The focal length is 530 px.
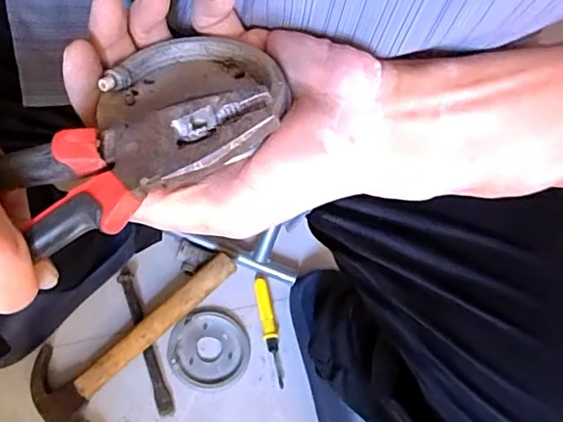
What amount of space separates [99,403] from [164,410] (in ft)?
0.27

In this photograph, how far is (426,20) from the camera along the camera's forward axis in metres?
0.23

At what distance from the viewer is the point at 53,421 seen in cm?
55.9

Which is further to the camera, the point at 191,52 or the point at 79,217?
the point at 191,52

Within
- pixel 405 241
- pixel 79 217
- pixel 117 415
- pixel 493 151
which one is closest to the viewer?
pixel 79 217

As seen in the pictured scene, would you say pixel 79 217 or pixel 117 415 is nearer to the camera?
pixel 79 217

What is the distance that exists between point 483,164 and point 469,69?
0.04 meters

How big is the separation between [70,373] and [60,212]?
0.49 m

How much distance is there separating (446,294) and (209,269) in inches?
16.15

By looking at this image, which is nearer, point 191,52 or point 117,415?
point 191,52

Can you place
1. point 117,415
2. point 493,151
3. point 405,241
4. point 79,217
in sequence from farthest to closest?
1. point 117,415
2. point 405,241
3. point 493,151
4. point 79,217

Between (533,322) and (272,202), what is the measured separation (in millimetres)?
137

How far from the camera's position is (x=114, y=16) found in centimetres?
23.3

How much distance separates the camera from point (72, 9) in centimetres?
33.4

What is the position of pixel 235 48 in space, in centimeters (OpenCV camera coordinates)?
(-2.4, -7.6, 25.4)

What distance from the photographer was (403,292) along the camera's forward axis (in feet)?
1.03

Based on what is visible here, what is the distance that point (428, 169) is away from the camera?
240 mm

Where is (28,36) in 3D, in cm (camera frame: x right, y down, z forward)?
(-16.3, -11.2, 32.0)

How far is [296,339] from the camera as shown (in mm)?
675

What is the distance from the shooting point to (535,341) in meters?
0.26

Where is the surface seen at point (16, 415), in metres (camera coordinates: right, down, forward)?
(-0.330, 0.254, 0.585)

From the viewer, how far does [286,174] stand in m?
0.21

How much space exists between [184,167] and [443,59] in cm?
12.4
